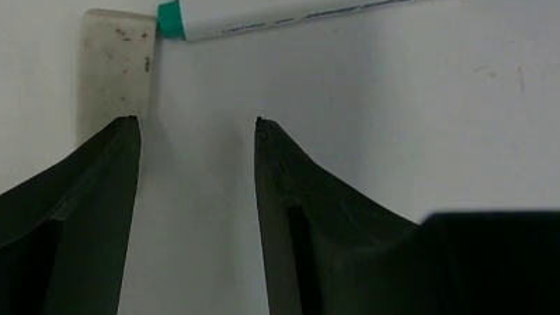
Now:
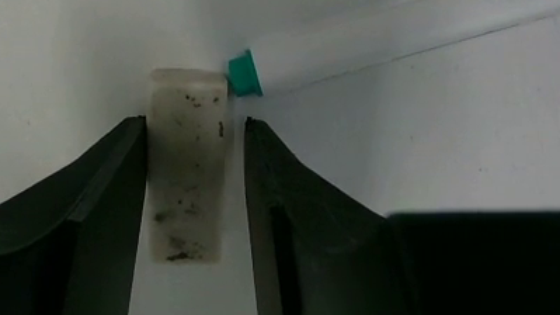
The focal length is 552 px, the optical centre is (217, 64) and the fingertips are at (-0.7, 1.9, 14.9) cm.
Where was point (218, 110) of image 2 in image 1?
[145, 45]
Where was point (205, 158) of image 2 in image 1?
[131, 91]
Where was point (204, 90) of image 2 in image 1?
[134, 26]
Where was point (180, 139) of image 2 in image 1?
[108, 72]
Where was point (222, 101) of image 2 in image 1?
[150, 38]
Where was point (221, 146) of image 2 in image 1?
[146, 81]
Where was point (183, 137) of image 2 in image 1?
[111, 70]
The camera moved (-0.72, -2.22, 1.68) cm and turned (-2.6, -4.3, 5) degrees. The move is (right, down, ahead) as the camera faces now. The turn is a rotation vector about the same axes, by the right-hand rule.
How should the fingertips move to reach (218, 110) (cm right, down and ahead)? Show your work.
In image 1: (145, 45)
Lens distortion: small
With the camera's turn undone = (145, 45) rotated by (2.6, 4.3, -5) degrees = (184, 25)
Disparity in y = 25 - 110 = -85 px
Pixels from centre = 25 - 64 = -39 px
Depth = (focal length * move down - pixels from centre * move ahead) / disparity = (552 * (-2.22) - (-39) * 1.68) / (-85) = (-1225.44 - (-65.52)) / (-85) = -1159.92 / (-85) = 13.6 cm
Right of the camera = (x - centre x) * depth / focal length = (218 - 217) * 13.6 / 552 = 0.0 cm
Down from the camera = (y - centre y) * depth / focal length = (110 - 64) * 13.6 / 552 = 1.1 cm
Offset = (right, down, depth) - fingertips = (0.0, 1.1, 13.6) - (-0.7, 1.9, 14.9) = (0.7, -0.8, -1.3) cm
If I closed now, would that point be between the fingertips? maybe
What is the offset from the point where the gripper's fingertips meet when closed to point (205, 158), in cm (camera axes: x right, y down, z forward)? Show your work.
In image 1: (131, 91)
Lens distortion: small
With the camera's turn undone = (131, 91) rotated by (2.6, 4.3, -5) degrees = (175, 71)
Disparity in y = 71 - 158 = -87 px
Pixels from centre = 71 - 64 = 7 px
Depth = (focal length * move down - pixels from centre * move ahead) / disparity = (552 * (-2.22) - 7 * 1.68) / (-87) = (-1225.44 - 11.76) / (-87) = -1237.2 / (-87) = 14.2 cm
Right of the camera = (x - centre x) * depth / focal length = (205 - 217) * 14.2 / 552 = -0.3 cm
Down from the camera = (y - centre y) * depth / focal length = (158 - 64) * 14.2 / 552 = 2.4 cm
Offset = (right, down, depth) - fingertips = (-0.3, 2.4, 14.2) - (-0.7, 1.9, 14.9) = (0.4, 0.5, -0.7) cm
If I closed now, would that point be between the fingertips? yes
